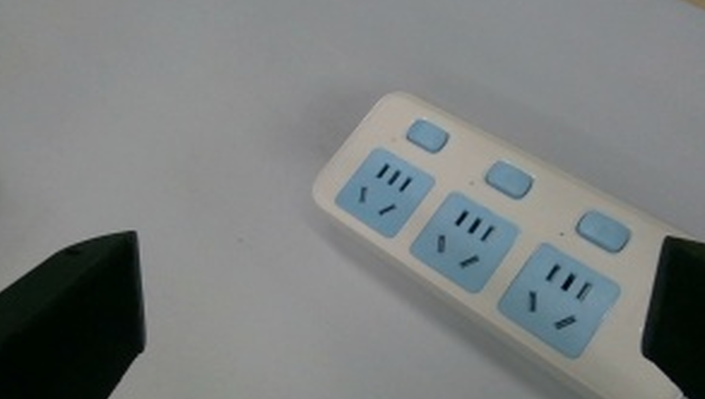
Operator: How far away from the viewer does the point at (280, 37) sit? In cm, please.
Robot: Approximately 32.2cm.
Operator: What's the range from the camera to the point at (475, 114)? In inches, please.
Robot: Estimated at 10.6in.
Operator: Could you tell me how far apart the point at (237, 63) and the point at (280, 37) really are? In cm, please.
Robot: Around 3.1cm, point to point.
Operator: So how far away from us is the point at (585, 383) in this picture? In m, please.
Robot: Roughly 0.185m from the viewpoint.
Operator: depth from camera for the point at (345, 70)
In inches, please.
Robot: The point at (345, 70) sits about 11.8in away.
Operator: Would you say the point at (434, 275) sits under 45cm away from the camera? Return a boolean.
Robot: true
